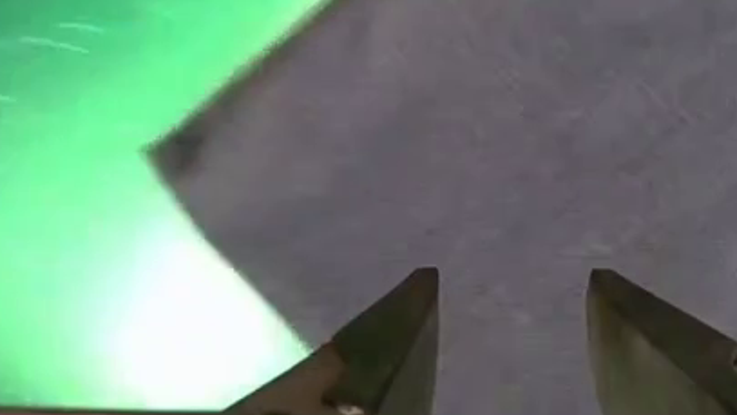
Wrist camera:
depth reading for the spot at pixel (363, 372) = 2.6 inches
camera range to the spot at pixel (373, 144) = 7.9 inches
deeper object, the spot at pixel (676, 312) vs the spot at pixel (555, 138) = the spot at pixel (555, 138)
